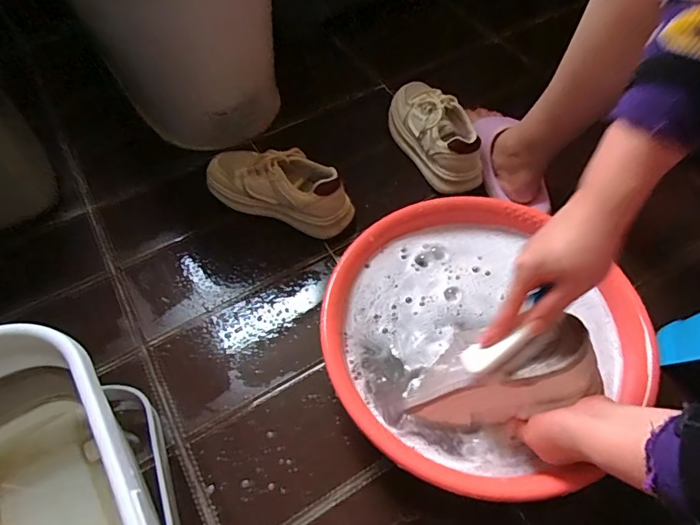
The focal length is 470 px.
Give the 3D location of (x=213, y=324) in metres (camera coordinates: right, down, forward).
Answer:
(-0.197, 0.090, 0.671)

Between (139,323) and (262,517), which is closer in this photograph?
(262,517)

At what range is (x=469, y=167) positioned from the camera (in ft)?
2.448

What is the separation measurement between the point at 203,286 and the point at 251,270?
76 mm

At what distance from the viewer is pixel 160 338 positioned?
659mm

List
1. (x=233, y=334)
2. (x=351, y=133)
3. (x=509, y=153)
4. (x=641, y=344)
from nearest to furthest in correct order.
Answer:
1. (x=641, y=344)
2. (x=233, y=334)
3. (x=509, y=153)
4. (x=351, y=133)

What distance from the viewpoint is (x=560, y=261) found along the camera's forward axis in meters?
0.382

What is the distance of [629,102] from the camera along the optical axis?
1.137 feet

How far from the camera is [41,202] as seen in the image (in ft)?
2.657

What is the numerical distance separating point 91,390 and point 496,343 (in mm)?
372

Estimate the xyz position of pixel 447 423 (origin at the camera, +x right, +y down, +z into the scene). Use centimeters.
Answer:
(10.6, 17.6, 50.7)

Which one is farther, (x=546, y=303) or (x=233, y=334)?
(x=233, y=334)

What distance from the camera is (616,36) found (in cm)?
53.2

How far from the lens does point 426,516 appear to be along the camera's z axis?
53.3 centimetres

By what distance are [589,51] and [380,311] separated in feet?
1.310

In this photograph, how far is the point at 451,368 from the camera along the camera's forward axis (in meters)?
0.507

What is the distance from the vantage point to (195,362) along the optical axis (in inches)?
25.13

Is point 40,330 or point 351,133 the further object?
point 351,133

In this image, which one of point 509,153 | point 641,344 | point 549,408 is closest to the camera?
point 549,408

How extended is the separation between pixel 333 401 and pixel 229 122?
0.538 meters

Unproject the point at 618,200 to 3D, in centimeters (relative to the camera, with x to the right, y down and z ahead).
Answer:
(20.1, -4.7, 35.0)

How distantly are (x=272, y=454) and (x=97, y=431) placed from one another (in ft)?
0.734

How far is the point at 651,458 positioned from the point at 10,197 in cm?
92.8
